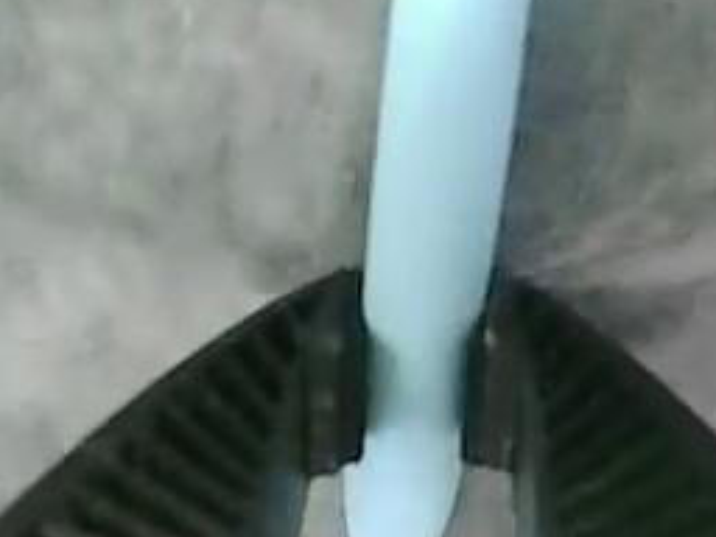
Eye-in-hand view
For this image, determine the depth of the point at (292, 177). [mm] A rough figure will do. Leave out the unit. 123
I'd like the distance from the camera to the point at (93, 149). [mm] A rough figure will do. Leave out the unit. 124
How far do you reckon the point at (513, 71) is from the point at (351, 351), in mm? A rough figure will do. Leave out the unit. 30
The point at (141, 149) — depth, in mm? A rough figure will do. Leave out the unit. 124
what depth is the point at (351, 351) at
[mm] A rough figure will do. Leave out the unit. 119
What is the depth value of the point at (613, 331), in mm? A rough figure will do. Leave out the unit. 127
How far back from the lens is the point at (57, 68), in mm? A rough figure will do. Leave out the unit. 121
